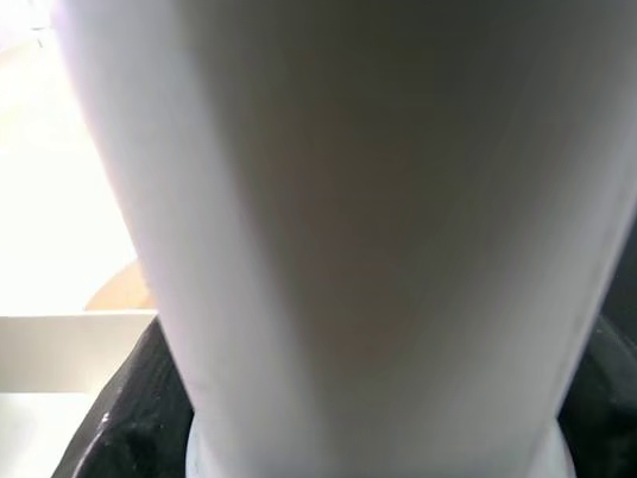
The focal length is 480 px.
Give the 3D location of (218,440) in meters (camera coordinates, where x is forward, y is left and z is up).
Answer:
(0.060, 0.013, -0.026)

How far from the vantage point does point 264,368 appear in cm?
5.6

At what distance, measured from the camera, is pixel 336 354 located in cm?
5.4

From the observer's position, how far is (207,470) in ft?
0.200

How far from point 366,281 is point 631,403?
0.126 feet

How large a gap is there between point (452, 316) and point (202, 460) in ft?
0.123

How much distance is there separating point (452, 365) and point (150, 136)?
0.041 meters

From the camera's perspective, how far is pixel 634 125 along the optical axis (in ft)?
0.163

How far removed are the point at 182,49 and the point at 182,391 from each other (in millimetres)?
43

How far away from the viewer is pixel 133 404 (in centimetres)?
6.0

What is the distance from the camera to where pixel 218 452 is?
6.0 cm

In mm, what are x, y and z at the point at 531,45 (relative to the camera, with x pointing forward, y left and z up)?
(42, -18, 17)

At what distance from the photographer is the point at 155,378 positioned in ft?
0.206

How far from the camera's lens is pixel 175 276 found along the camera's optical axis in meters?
0.056

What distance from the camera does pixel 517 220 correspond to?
0.049m

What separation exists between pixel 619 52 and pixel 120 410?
0.067 meters

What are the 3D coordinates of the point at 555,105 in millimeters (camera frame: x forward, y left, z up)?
(45, -22, 12)

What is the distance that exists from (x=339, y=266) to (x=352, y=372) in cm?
1.3
